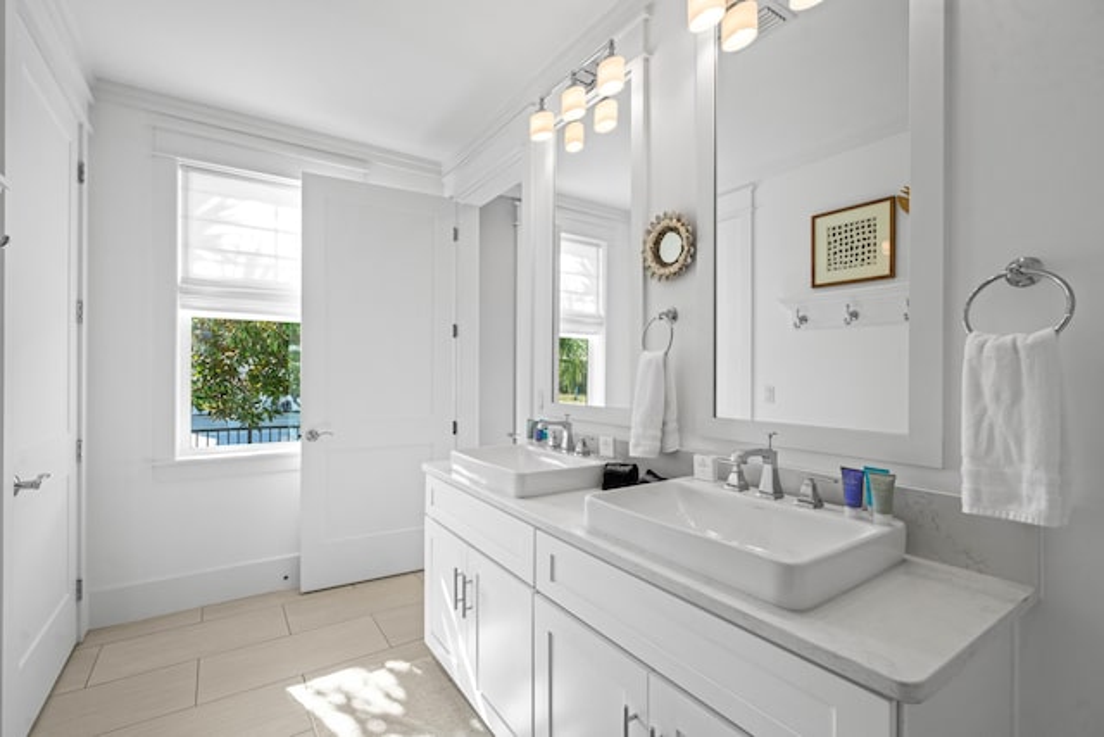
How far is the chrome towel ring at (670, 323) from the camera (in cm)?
172.9
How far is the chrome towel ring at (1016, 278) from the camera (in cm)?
96.5
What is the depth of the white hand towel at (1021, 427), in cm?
89.3
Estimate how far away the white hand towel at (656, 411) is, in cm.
164.8
